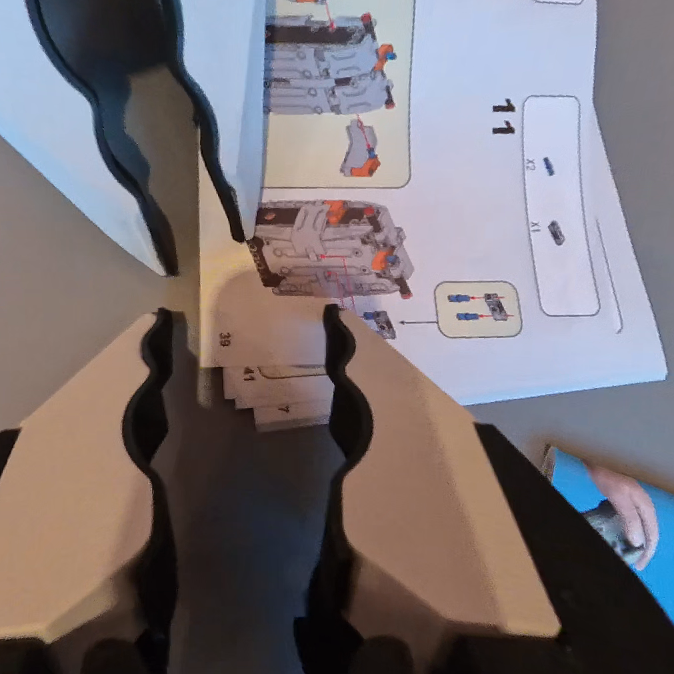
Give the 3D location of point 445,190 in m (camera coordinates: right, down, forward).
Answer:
(0.032, -0.045, 0.177)

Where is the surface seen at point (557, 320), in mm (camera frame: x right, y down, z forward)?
(64, -4, 175)

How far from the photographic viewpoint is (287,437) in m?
0.150

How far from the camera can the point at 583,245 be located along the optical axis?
184 mm

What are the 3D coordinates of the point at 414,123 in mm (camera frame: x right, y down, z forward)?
(22, -67, 179)

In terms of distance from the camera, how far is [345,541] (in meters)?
0.073

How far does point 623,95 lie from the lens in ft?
0.663

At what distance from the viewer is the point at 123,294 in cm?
15.0

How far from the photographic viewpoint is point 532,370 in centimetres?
16.9

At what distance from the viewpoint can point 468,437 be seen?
0.094 metres

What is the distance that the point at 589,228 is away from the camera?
18.6 cm

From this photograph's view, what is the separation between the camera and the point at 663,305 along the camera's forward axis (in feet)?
0.605
